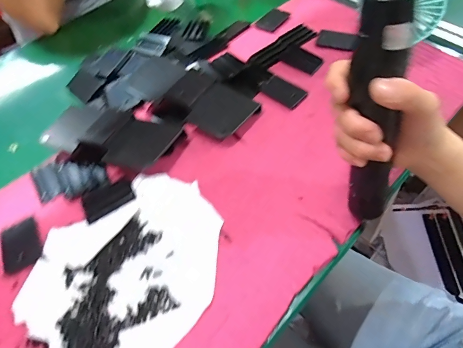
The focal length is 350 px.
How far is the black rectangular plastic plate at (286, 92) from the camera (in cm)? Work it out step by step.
Edge pixels: (263, 80), (301, 102)
Physical size ≈ 5.8 cm
Size in the image = √((301 − 263)² + (102 − 80)²) = 44 px
Distance = focal length × physical size ÷ size in the image = 350 × 5.8 ÷ 44 = 46.1 cm
